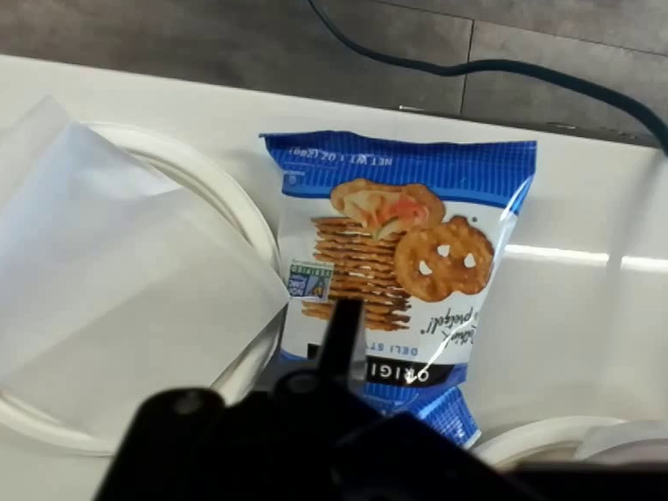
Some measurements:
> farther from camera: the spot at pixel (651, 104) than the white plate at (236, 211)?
Yes
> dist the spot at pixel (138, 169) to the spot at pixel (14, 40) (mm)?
977
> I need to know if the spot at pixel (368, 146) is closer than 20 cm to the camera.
No
